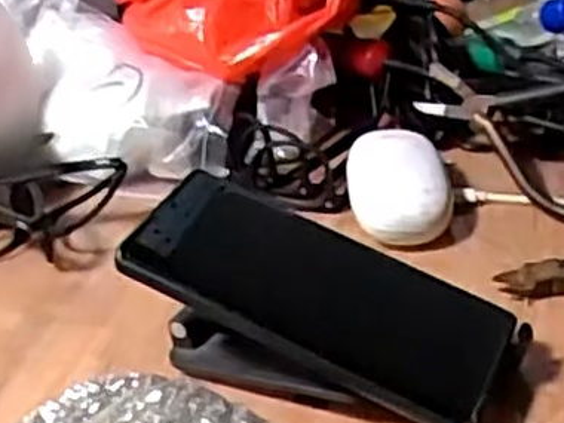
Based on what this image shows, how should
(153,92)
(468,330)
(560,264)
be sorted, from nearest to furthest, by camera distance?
1. (468,330)
2. (560,264)
3. (153,92)

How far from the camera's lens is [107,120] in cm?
59.8

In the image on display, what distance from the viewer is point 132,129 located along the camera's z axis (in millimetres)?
593

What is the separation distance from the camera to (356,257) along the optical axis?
1.465 ft

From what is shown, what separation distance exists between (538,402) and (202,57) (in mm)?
327

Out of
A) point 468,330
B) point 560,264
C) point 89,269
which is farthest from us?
point 89,269

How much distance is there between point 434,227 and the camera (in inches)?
20.41

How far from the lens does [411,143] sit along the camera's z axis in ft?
1.871

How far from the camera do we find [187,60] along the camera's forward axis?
64.4 centimetres

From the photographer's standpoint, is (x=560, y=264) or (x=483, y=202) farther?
(x=483, y=202)

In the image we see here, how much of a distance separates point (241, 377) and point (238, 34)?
0.883 feet

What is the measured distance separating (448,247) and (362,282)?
0.107 metres

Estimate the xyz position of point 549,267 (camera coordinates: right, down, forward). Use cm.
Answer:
(13.0, 2.7, 47.9)

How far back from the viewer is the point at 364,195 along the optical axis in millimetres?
541

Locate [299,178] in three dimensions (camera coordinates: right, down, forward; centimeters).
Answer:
(1.0, -2.0, 59.2)

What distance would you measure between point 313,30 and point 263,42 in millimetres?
33

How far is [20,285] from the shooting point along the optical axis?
21.37 inches

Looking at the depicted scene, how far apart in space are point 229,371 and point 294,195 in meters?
0.169

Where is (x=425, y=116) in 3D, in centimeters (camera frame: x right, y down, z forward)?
(8.9, -5.9, 60.6)

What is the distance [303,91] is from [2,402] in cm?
28.0

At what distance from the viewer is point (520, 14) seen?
683 mm

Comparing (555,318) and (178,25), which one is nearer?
(555,318)

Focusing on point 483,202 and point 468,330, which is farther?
point 483,202
